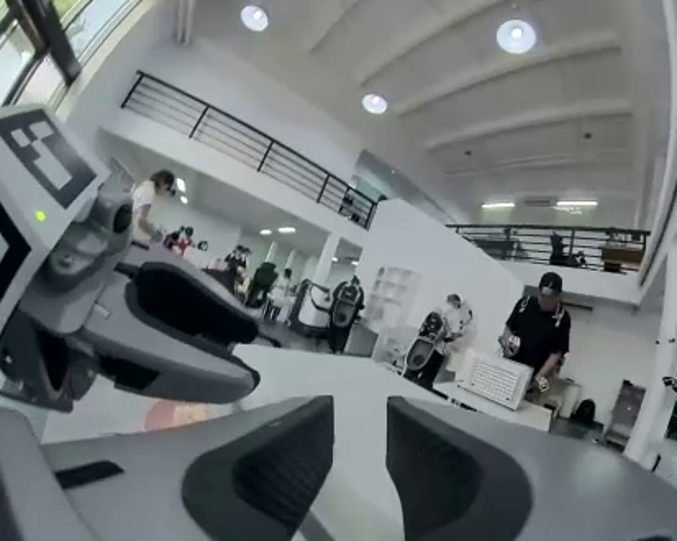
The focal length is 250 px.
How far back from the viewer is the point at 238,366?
13.4cm

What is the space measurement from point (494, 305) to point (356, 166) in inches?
179.36

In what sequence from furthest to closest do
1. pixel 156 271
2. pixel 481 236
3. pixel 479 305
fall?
pixel 481 236 > pixel 479 305 > pixel 156 271

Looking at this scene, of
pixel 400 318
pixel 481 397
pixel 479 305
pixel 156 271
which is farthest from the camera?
pixel 400 318

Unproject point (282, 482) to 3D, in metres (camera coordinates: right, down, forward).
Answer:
(-0.020, 0.069, 0.066)

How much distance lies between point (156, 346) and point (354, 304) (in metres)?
4.01

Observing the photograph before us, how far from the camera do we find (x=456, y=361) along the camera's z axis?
304.7 cm

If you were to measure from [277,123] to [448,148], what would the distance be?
13.360 ft

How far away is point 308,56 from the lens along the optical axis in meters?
4.66

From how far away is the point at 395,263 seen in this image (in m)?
4.73

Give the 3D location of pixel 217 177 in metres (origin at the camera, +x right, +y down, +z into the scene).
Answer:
(-2.336, -1.761, 4.410)

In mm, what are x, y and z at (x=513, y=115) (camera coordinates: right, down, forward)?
(3379, -3108, 3722)

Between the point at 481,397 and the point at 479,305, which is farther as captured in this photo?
the point at 479,305

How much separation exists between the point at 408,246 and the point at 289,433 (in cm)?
478.6

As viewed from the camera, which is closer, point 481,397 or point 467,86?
point 481,397

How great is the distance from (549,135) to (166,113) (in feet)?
24.48

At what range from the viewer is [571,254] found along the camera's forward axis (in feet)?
11.26

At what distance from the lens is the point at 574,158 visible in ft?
11.44

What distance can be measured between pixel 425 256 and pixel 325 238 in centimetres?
244.3

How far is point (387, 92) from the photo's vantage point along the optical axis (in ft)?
16.14

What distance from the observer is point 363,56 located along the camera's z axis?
420.5 centimetres

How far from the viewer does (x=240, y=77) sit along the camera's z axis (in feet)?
14.14
